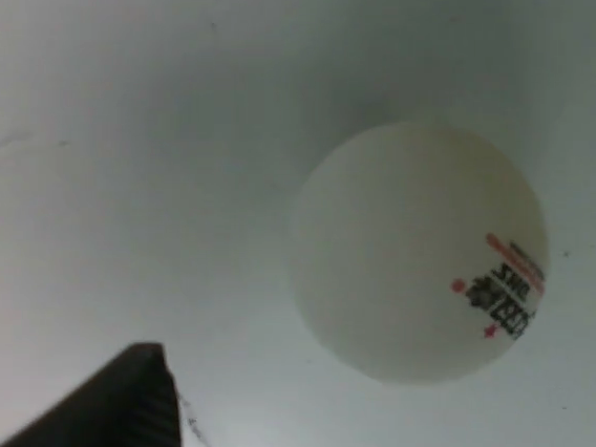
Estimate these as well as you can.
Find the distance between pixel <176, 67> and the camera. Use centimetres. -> ~16.0 centimetres
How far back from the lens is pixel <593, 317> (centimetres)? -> ~16.1 centimetres
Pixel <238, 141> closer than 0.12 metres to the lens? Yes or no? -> No
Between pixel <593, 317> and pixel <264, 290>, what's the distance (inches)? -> ~2.2 inches
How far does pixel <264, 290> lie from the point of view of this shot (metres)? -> ~0.162 metres
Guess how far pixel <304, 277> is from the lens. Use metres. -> ~0.134 metres
